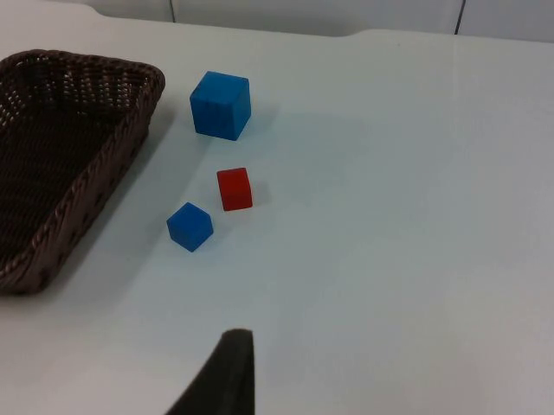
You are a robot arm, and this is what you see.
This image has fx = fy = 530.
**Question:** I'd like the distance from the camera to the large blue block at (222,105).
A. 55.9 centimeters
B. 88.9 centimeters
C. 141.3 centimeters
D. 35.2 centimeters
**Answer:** A

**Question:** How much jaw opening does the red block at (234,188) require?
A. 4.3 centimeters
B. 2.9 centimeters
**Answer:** B

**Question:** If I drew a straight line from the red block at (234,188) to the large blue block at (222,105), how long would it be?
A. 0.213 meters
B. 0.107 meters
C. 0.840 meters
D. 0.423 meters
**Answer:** B

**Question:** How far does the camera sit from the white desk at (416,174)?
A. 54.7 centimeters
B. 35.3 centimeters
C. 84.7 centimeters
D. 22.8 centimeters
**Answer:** A

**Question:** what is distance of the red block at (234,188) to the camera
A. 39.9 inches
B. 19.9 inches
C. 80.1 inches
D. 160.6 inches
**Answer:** B

